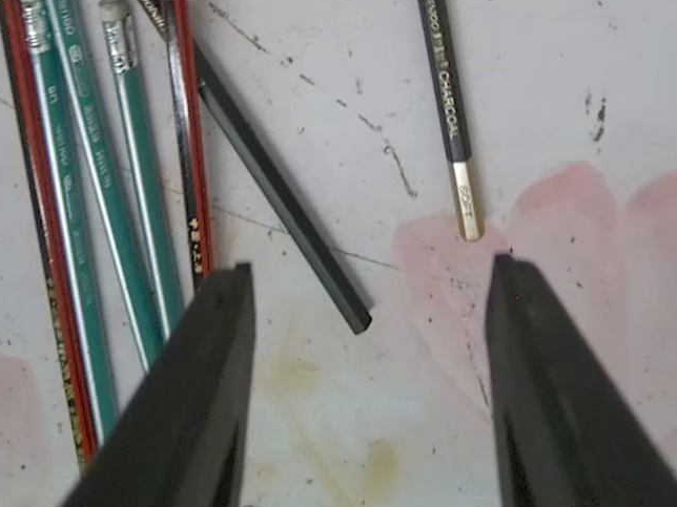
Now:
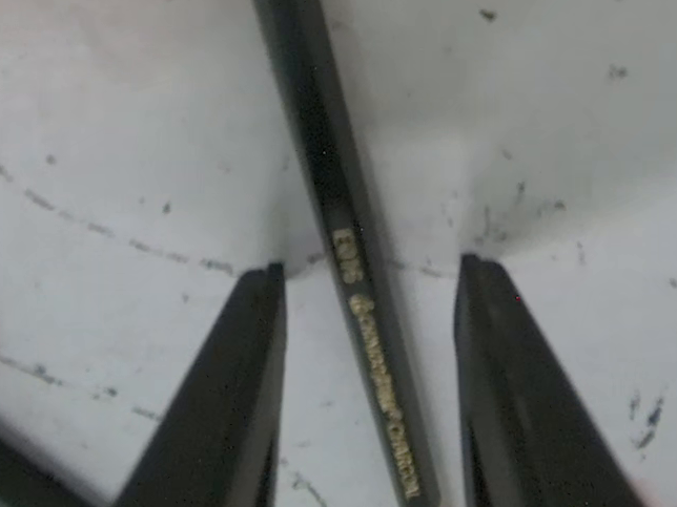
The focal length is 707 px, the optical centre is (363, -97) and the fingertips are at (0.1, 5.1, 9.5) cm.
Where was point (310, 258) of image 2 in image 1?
out of view
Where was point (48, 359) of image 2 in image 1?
[261, 32]
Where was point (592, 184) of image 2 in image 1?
out of view
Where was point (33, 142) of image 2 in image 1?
out of view
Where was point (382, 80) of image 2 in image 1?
out of view
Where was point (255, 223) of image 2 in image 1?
out of view
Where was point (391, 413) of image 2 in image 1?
[441, 62]
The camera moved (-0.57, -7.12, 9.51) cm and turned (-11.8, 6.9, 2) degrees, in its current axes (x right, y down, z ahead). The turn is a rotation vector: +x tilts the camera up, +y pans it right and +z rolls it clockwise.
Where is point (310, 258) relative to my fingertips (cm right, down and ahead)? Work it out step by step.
Match in image 1: out of view, so can't triangulate
Depth by eye ≈ 10.2 cm
Right of the camera ≈ -0.8 cm
Down from the camera ≈ 4.8 cm
Offset = (right, down, depth) - fingertips = (-0.8, 4.8, 10.2) - (0.1, 5.1, 9.5) = (-0.9, -0.3, 0.7) cm
If I closed now, would that point be between the fingertips? maybe
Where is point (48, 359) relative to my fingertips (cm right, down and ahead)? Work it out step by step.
Match in image 1: (261, 32)
Lens distortion: small
Corrected for the turn = (261, 32) rotated by (11.8, -6.9, -2) degrees = (176, -109)
Disparity in y = -109 - 359 = -468 px
Pixels from centre = -109 - (-97) = -12 px
Depth = (focal length × move down - pixels from centre × move ahead) / disparity = (707 × (-7.12) - (-12) × 9.51) / (-468) = (-5033.84 - (-114.12)) / (-468) = -4919.72 / (-468) = 10.5 cm
Right of the camera ≈ -4.7 cm
Down from the camera ≈ 6.3 cm
Offset = (right, down, depth) - fingertips = (-4.7, 6.3, 10.5) - (0.1, 5.1, 9.5) = (-4.8, 1.2, 1.0) cm
If I closed now, would that point be between the fingertips? maybe
